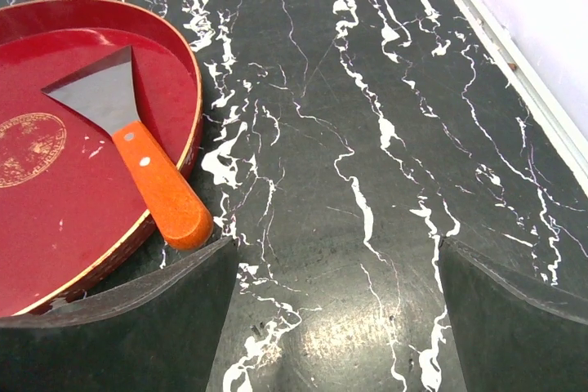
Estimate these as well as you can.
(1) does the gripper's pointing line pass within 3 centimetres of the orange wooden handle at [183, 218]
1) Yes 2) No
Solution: 2) No
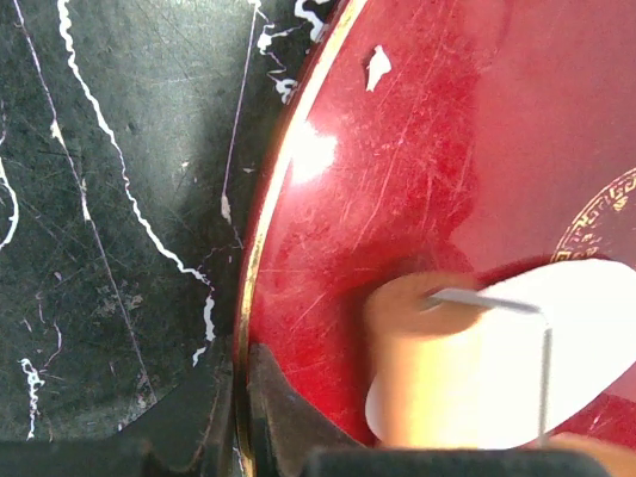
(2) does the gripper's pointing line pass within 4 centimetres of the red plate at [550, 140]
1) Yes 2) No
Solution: 2) No
